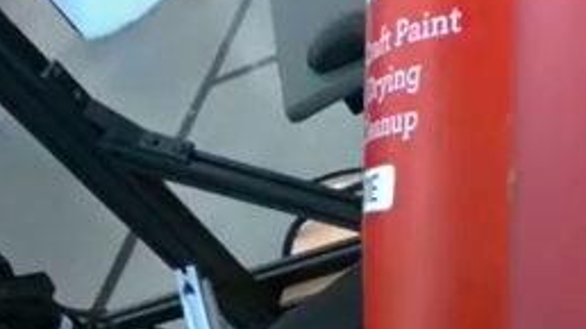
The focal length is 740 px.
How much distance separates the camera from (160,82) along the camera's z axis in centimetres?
365.5

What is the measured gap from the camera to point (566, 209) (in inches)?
2.53

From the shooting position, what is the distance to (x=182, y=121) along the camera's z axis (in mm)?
3191

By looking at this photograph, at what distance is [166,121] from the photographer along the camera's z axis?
329.1 centimetres

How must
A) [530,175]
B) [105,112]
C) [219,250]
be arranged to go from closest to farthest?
[530,175] < [105,112] < [219,250]

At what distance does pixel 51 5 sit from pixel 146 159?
4.849m

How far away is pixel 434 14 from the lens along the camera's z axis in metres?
0.074

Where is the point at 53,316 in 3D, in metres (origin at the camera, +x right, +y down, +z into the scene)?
(-0.224, 0.147, 0.776)

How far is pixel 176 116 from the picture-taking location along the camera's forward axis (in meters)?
3.271

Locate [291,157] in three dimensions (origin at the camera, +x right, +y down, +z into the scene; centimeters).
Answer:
(0.7, -2.2, 251.3)

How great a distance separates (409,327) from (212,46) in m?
3.612

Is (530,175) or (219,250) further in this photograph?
(219,250)

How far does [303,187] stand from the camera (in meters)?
0.560

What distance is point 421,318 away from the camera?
7.0 centimetres

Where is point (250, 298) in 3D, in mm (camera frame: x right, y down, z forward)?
(-33, 115, 654)

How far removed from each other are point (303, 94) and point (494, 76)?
2.501ft

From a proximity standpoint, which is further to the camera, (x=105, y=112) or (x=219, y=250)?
(x=219, y=250)

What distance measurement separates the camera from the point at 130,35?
444.3 centimetres

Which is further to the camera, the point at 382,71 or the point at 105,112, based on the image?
the point at 105,112

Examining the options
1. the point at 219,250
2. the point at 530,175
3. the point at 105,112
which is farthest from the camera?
the point at 219,250
